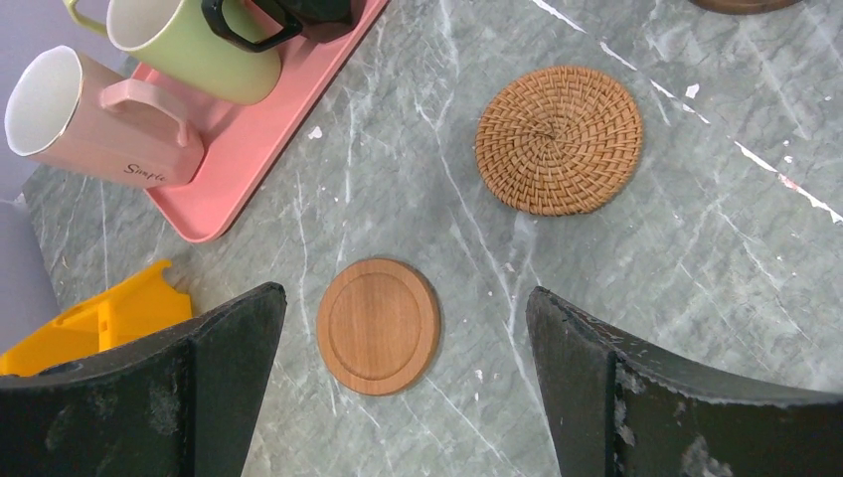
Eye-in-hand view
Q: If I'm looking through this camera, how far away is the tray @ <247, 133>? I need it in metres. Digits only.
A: 0.37
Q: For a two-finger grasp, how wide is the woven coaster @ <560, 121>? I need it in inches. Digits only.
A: 4
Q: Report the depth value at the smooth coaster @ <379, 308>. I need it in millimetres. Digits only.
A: 285
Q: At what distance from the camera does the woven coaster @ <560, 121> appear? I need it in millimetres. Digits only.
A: 263
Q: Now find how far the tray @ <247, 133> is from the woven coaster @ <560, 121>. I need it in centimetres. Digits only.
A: 26
